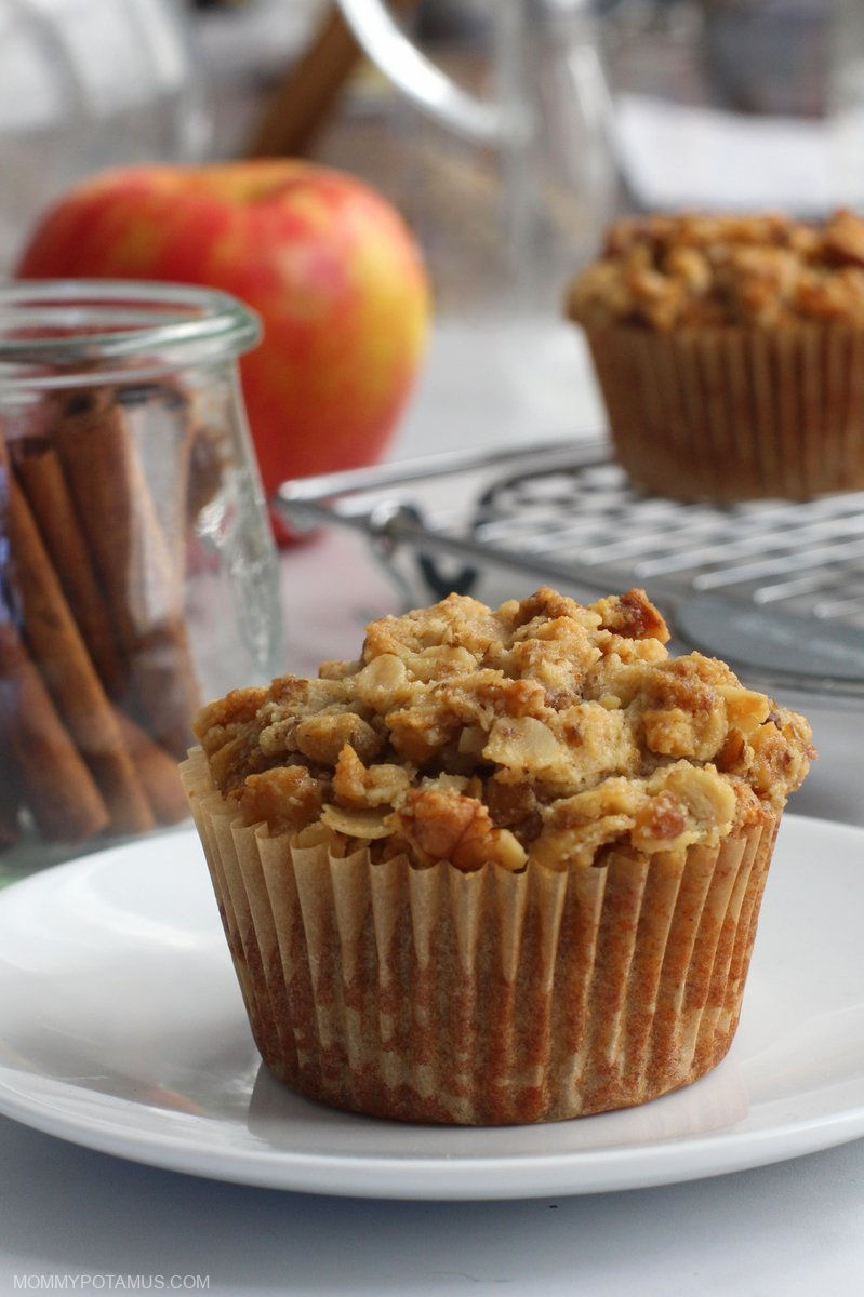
Measured across, the cinnamon stick seen at (x=130, y=560) comes to 11 millimetres.
A gripper closing on the apple cinnamon muffin seen at (x=494, y=858) needs an opening of about 72 millimetres.
From where the picture was taken, the red and yellow apple is about 609 millimetres away.
The camera is separated from the golden brown crust seen at (x=513, y=739) by 334 millimetres.
At full length, the golden brown crust seen at (x=513, y=739) measures close to 72 millimetres.
